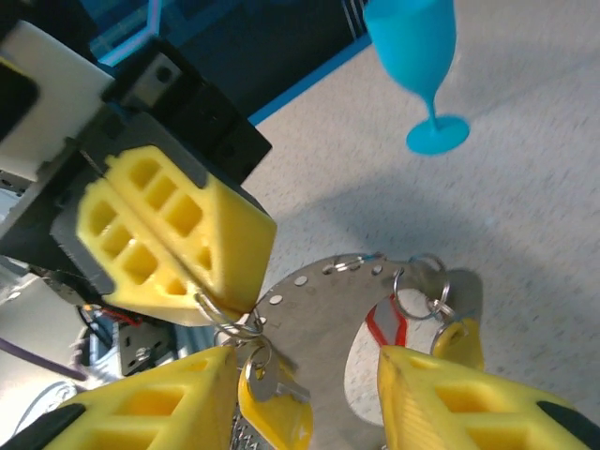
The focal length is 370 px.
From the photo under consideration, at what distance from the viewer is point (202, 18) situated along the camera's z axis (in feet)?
2.02

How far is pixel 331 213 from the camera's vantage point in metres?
0.44

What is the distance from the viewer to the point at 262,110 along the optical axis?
0.74 metres

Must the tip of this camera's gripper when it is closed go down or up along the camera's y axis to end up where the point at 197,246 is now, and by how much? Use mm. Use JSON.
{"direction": "up", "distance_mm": 30}

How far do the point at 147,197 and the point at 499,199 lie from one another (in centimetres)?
33.7

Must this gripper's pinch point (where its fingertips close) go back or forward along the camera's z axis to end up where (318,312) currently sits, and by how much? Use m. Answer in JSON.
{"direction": "forward", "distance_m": 0.022}

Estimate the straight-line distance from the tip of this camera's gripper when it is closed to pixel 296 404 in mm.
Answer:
34

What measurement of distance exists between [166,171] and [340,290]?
66 mm

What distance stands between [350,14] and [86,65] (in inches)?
28.20

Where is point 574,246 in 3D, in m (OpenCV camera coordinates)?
(0.220, 0.014, 0.293)

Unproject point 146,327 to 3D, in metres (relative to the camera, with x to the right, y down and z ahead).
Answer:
(-0.183, 0.117, 0.432)

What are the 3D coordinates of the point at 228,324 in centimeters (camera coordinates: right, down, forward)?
(-2.0, 2.7, 10.2)

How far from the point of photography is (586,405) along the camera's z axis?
22.8 cm

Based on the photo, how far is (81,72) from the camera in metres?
0.13

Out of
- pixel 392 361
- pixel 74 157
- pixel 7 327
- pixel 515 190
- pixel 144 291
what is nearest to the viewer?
pixel 392 361

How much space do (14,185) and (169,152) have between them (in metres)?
0.19

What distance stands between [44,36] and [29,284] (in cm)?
71.2

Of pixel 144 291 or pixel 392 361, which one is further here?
pixel 144 291

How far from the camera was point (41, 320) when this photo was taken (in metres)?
0.57

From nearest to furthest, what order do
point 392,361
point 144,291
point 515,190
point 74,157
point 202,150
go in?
point 392,361, point 144,291, point 74,157, point 202,150, point 515,190

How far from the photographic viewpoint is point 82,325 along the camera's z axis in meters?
0.52

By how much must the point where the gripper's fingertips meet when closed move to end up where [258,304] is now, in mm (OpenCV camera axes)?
(-14, -12, 16)

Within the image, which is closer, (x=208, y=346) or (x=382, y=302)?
(x=382, y=302)

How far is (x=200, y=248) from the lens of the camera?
10.5 centimetres

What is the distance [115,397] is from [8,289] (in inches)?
31.64

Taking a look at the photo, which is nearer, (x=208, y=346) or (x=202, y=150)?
(x=202, y=150)

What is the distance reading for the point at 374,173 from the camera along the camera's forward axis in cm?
45.2
